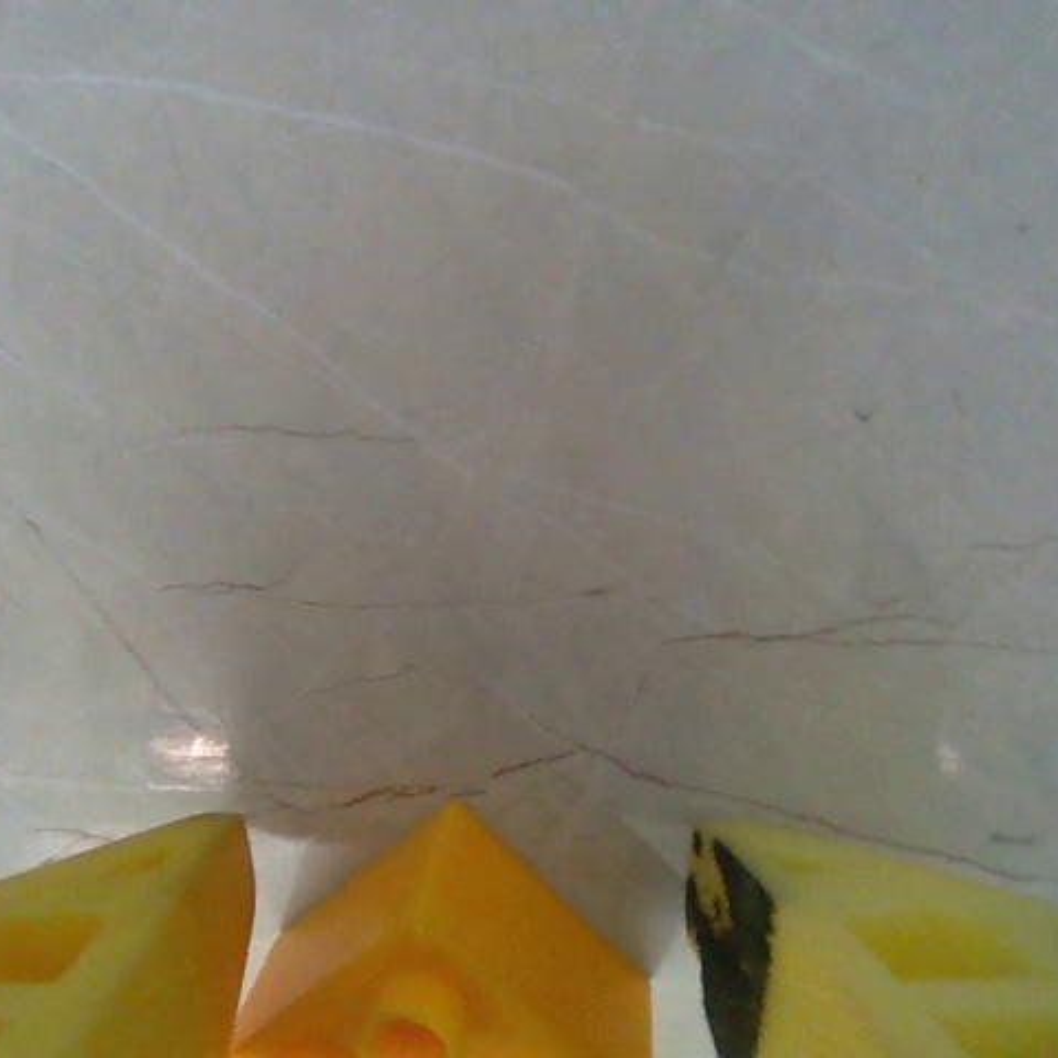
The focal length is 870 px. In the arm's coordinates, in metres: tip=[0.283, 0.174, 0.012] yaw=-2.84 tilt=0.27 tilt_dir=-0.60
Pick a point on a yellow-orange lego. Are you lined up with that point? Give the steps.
Yellow-orange lego: at (446, 953)
Going straight down, the gripper lands at: (470, 858)
Offset right in the picture ~ 0.000 m
Offset up in the picture ~ 0.000 m
Picture right, in the arm's axes = (cos(yaw), sin(yaw)) = (cos(-2.84), sin(-2.84)) = (-0.955, -0.297)
Picture up, in the arm's axes = (-sin(yaw), cos(yaw)) = (0.297, -0.955)
Move = offset right * picture right + offset up * picture up = 0.000 * (-0.955, -0.297) + 0.000 * (0.297, -0.955) = (0.000, 0.000) m
Target = tip + move = (0.283, 0.174) + (0.000, 0.000) = (0.283, 0.174) m
Length of the move = sqrt(0.000**2 + 0.000**2) = 0.000 m
Lined up (within 0.02 m)? 0.000 < 0.02, so yes
